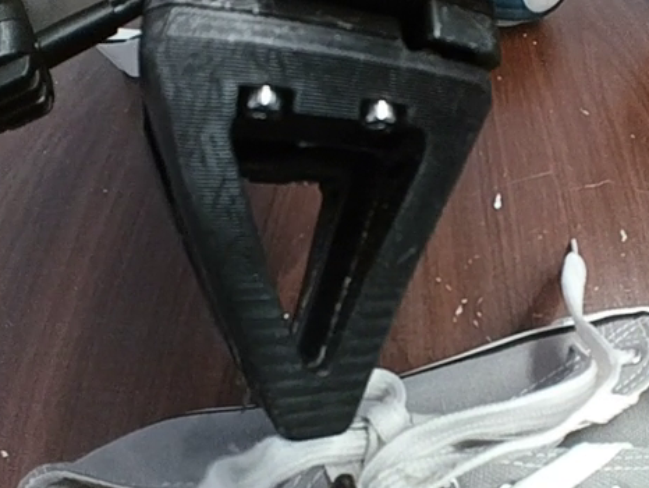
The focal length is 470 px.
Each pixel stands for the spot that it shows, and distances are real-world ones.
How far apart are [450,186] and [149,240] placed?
0.189m

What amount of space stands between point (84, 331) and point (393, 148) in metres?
0.192

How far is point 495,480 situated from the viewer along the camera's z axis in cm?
9.5

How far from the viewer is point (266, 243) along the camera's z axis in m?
0.222

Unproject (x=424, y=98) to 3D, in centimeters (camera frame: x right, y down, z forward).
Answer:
(1.7, -2.6, 8.0)

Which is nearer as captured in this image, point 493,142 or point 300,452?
point 300,452

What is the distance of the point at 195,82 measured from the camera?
67 millimetres

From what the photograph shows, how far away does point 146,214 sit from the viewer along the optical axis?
248 millimetres

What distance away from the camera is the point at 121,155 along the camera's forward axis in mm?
282

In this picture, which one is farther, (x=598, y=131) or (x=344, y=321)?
(x=598, y=131)

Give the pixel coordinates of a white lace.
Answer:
(497, 439)

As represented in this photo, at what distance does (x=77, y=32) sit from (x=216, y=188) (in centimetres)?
5.2

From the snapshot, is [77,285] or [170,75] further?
[77,285]

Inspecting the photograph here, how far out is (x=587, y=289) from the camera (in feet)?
0.593

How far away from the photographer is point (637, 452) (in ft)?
0.320

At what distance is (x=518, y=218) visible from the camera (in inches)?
8.14

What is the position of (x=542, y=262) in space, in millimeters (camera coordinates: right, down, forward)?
(96, 8, 192)

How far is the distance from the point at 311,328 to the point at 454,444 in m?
0.042
